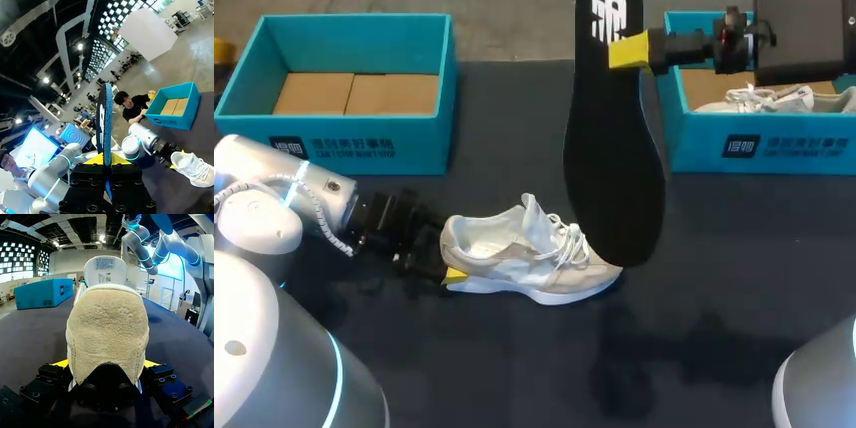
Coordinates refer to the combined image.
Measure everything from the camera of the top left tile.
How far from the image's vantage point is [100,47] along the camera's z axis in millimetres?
6755

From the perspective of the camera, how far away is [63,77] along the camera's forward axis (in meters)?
6.921

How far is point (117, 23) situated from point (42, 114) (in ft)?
24.255

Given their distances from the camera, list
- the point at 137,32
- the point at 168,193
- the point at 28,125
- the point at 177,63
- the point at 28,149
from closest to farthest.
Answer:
the point at 168,193 < the point at 28,149 < the point at 177,63 < the point at 137,32 < the point at 28,125

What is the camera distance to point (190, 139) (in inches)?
17.72

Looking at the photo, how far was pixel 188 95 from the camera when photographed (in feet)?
2.097

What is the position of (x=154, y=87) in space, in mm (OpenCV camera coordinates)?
(1550, -670, 3188)

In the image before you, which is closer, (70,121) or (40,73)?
(40,73)

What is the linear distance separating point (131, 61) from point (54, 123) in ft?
21.315

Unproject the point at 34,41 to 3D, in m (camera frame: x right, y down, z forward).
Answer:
(-3.381, -3.170, 3.453)

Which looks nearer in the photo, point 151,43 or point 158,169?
point 158,169

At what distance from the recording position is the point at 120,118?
12.277 feet

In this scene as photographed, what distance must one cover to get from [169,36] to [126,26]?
8.144 feet

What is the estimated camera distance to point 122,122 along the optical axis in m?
3.436

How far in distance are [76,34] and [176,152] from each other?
23.165 ft

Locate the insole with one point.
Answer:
[106, 116]

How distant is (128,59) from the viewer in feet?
22.299

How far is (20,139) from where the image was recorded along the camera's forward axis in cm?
470.7
